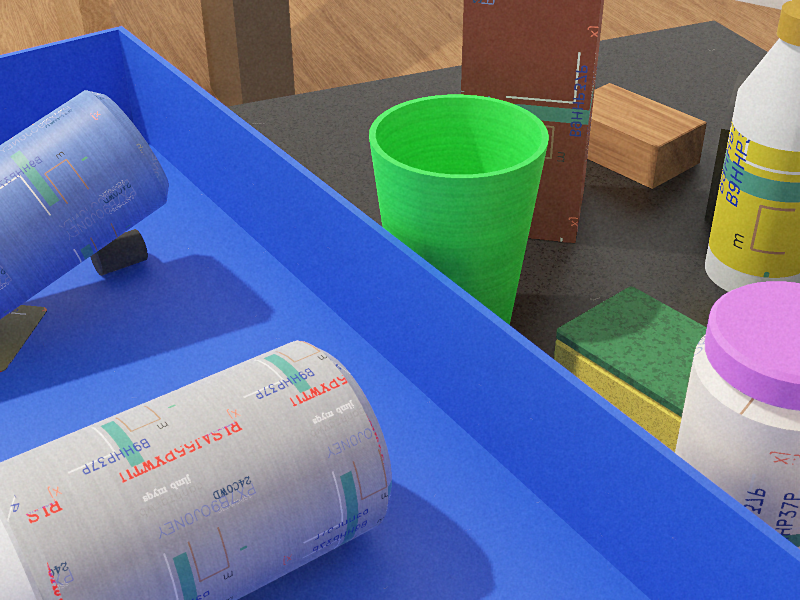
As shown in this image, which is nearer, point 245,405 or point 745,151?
point 245,405

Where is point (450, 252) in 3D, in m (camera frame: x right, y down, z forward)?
(0.023, -0.022, 0.506)

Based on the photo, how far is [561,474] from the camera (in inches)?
17.70

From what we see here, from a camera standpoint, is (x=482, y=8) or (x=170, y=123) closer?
(x=482, y=8)

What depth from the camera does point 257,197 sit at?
613 mm

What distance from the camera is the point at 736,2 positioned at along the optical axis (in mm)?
2638

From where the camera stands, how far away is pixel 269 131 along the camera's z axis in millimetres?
754

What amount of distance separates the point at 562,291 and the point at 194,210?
228 millimetres

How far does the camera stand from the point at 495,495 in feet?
1.550

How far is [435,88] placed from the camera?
0.808 m

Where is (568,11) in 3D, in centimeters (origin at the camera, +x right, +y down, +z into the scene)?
(8.6, -14.7, 55.9)

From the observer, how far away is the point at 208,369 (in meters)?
0.542

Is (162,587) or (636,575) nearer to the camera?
(162,587)

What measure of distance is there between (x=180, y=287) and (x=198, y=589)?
0.249 m

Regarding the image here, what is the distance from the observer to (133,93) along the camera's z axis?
726 millimetres

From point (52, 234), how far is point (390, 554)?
224mm

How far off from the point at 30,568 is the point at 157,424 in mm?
64
